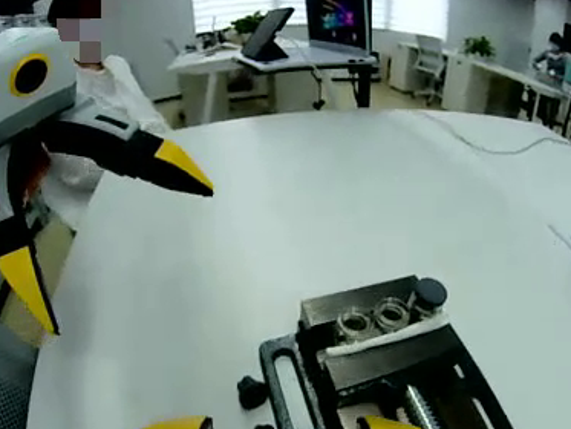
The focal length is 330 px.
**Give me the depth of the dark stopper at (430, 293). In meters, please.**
0.159 m or so.

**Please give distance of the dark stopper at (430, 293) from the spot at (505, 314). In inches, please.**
Roughly 5.0 in.

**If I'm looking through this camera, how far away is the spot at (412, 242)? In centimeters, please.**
Its depth is about 29.5 cm.

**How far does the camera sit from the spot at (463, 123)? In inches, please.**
Its depth is about 25.4 in.

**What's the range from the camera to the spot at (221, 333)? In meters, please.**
0.214 m or so.

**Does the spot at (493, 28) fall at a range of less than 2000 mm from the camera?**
No

